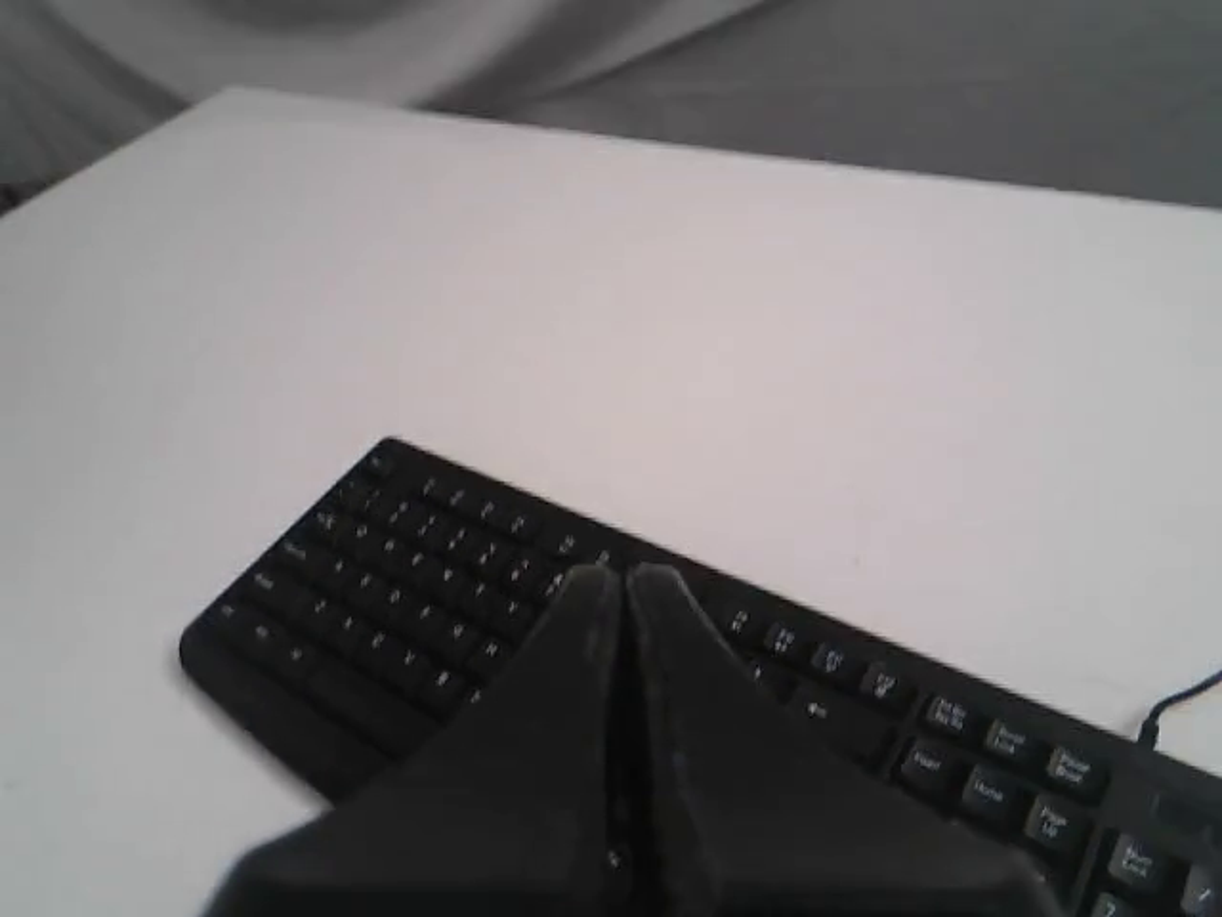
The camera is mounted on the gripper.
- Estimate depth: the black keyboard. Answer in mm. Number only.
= 407
